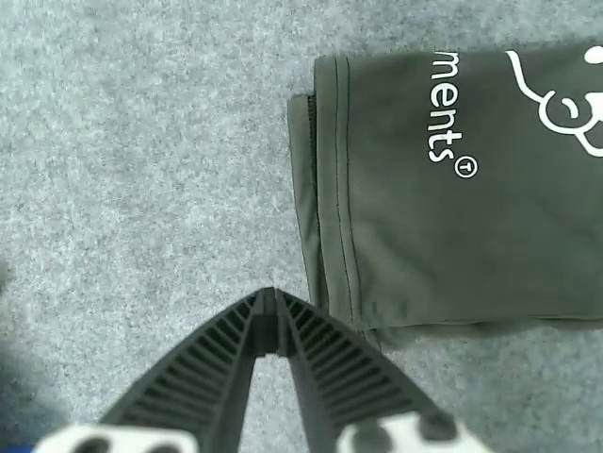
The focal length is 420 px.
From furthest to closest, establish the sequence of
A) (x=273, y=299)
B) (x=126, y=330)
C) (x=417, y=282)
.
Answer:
1. (x=126, y=330)
2. (x=417, y=282)
3. (x=273, y=299)

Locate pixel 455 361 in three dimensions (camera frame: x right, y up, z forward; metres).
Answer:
(0.092, -0.079, 0.252)

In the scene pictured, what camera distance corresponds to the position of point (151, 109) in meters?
0.253

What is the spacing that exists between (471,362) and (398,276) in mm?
70

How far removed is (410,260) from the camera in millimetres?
243

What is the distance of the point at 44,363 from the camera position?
0.270 meters

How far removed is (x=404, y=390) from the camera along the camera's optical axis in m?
0.087

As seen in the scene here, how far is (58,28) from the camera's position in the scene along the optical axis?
0.830 ft

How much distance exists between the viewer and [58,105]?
0.842ft

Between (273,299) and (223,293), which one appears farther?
(223,293)

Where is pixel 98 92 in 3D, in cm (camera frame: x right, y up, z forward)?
(-12.0, 8.0, 25.3)

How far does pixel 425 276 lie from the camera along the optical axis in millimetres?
240

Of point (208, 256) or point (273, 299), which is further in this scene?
point (208, 256)

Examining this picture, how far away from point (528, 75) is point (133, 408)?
25.0cm

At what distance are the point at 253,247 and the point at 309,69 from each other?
0.357 feet

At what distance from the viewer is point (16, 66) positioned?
0.844ft

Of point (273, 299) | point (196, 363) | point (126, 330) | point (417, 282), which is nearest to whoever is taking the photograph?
point (196, 363)

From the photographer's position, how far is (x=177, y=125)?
25.4 centimetres

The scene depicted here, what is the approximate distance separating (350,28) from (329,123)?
54 millimetres

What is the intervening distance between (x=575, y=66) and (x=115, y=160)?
0.268m

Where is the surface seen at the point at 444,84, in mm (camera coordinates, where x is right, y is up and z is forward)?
(78, 77, 230)

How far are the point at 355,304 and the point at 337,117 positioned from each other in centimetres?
10.6
